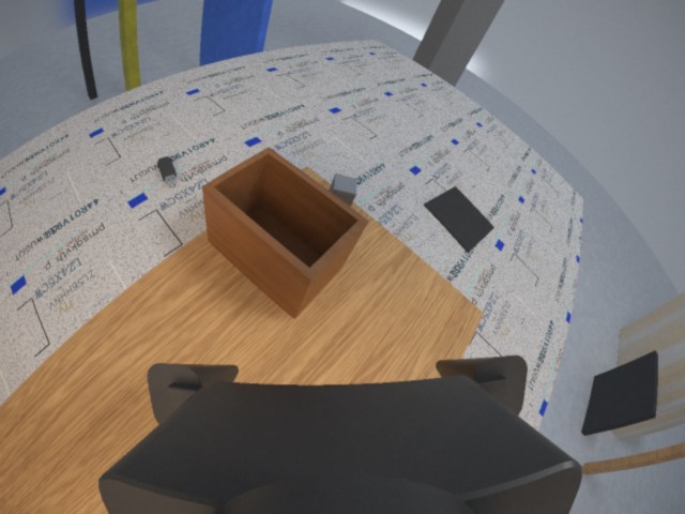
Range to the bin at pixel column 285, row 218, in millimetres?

308 millimetres

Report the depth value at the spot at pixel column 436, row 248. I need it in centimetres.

36.7 centimetres

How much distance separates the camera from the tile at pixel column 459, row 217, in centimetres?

40.8 centimetres

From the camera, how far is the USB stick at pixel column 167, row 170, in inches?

11.9 inches

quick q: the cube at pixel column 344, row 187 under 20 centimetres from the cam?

No

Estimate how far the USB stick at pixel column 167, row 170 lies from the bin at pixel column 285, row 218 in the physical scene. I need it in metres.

0.153 metres

